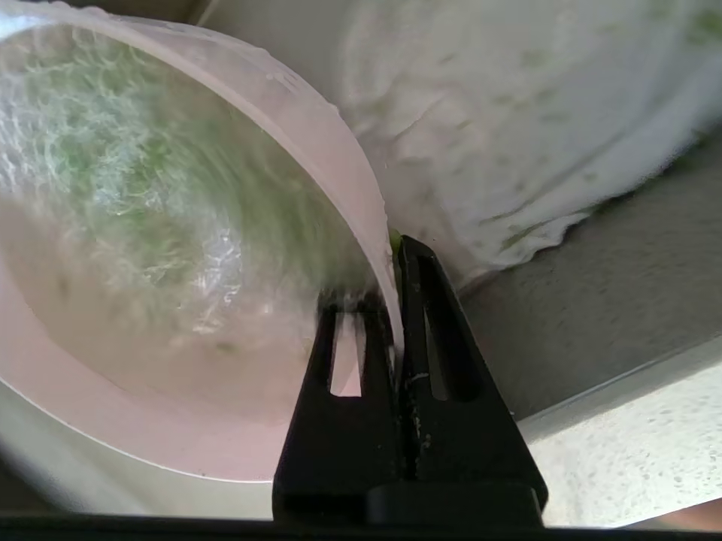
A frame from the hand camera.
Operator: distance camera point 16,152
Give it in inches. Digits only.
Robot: 4.7
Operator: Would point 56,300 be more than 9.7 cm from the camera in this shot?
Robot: yes
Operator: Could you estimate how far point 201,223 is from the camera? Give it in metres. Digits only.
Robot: 0.142
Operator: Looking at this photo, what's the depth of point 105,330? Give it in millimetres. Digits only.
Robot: 146
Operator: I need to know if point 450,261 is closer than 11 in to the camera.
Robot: no
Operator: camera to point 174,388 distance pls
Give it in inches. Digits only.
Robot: 6.0
